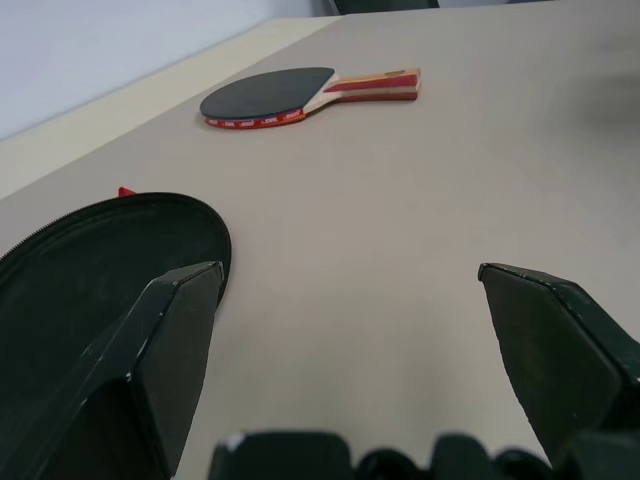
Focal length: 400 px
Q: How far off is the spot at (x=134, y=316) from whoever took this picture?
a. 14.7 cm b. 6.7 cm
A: b
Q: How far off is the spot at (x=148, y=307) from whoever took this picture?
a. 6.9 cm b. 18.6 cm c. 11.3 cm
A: a
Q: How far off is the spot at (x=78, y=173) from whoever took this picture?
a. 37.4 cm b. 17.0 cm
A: a
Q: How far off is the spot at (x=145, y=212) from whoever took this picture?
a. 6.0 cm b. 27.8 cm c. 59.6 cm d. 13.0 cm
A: b
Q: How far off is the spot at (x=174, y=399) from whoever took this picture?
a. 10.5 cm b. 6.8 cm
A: b
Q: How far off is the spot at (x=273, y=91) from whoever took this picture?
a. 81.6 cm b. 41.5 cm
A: b
